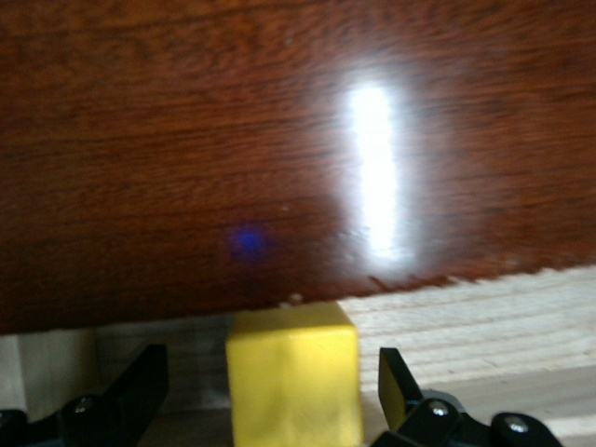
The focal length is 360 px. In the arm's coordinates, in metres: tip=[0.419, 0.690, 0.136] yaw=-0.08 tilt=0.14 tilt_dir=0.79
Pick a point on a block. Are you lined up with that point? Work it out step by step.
Block: at (293, 372)
Going straight down, the gripper lands at: (276, 356)
Gap right in the picture ≈ 0.005 m
Gap up in the picture ≈ 0.005 m, after correcting for the viewing angle (in raw pixels, the point is below the landing spot)
Picture right, in the arm's axes = (cos(yaw), sin(yaw)) = (cos(-0.08), sin(-0.08)) = (0.997, -0.080)
Picture up, in the arm's axes = (-sin(yaw), cos(yaw)) = (0.080, 0.997)
Move = gap right * picture right + gap up * picture up = 0.005 * (0.997, -0.080) + 0.005 * (0.080, 0.997) = (0.005, 0.005) m
Goal = tip + move = (0.419, 0.690) + (0.005, 0.005) = (0.424, 0.695) m
Length of the move = sqrt(0.005^2 + 0.005^2) = 0.007 m
Lined up (within 0.02 m)? 0.007 < 0.02, so yes
